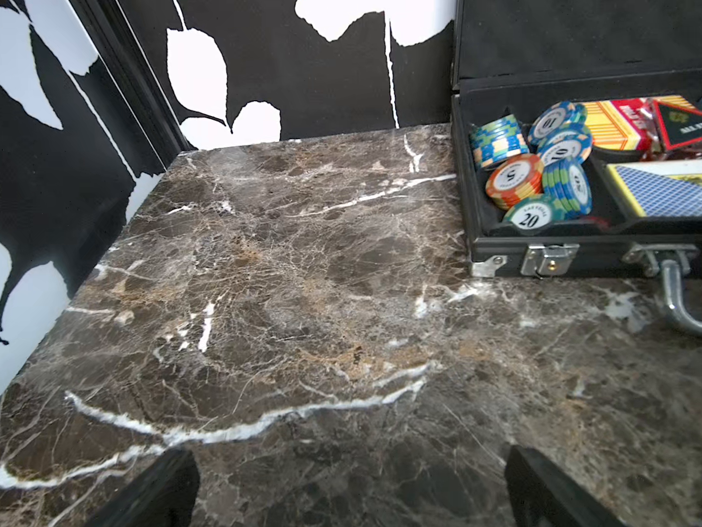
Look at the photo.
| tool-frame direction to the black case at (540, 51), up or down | Up |
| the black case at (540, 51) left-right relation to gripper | Right |
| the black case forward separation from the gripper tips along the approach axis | 30cm |
